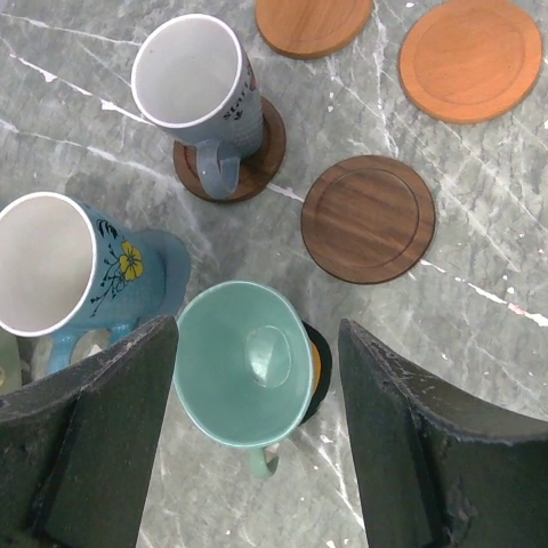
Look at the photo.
The answer for where the brown coaster seen at 266,144 is vertically in the image relative to the dark-centred coaster seen at 312,363 is up.
The photo shows the teal cup seen at 247,360, relative to the blue cup seen at 58,268, on the right.
With respect to the bare dark coaster seen at 368,219, the grey cup seen at 200,86 is positioned to the left in the frame.
the on-screen vertical direction for getting the blue cup seen at 58,268 to the brown coaster seen at 266,144 is up
In this picture, the brown coaster seen at 266,144 is positioned, with respect to the bare dark coaster seen at 368,219, to the left.
The side of the image the grey cup seen at 200,86 must move toward to reach the dark-centred coaster seen at 312,363 is the right.
Along the image's vertical axis, the grey cup seen at 200,86 is displaced from the bare dark coaster seen at 368,219 in this direction: up.
